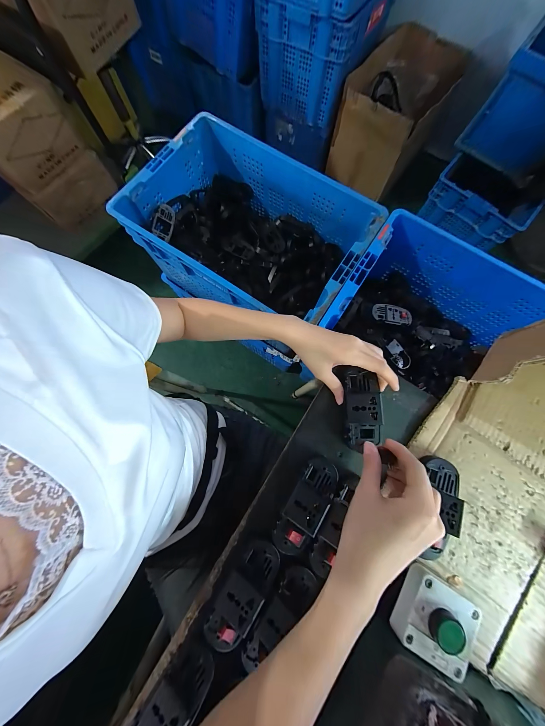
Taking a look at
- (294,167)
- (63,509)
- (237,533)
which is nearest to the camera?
(63,509)

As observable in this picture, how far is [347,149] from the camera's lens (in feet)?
3.67

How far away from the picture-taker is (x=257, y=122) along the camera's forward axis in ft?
3.97

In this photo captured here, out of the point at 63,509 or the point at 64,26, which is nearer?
the point at 63,509

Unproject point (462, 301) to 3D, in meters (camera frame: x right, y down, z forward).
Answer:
(0.543, -0.176, 0.660)

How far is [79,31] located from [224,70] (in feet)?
2.03

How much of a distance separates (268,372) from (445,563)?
86.1cm

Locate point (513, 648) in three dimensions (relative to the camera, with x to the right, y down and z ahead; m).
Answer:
(0.278, 0.330, 0.267)

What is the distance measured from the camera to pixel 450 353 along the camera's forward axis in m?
0.62

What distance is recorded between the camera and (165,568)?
0.41 m

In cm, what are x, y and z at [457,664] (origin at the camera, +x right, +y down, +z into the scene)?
(17.7, 28.8, 22.1)

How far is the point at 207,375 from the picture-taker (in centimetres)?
105.4

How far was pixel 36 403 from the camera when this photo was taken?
0.14 metres

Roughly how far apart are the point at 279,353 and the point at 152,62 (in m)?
1.69

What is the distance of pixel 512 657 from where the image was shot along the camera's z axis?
26.6 centimetres

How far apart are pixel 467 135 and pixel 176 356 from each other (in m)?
1.50

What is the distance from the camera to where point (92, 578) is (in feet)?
0.54

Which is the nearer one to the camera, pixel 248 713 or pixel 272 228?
pixel 248 713

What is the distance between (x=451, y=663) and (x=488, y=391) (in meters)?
0.30

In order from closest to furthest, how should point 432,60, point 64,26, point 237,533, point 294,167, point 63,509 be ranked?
1. point 63,509
2. point 237,533
3. point 294,167
4. point 64,26
5. point 432,60

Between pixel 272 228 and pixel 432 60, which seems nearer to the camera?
pixel 272 228

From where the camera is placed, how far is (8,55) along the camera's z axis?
0.76 metres

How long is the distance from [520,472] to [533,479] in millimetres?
17
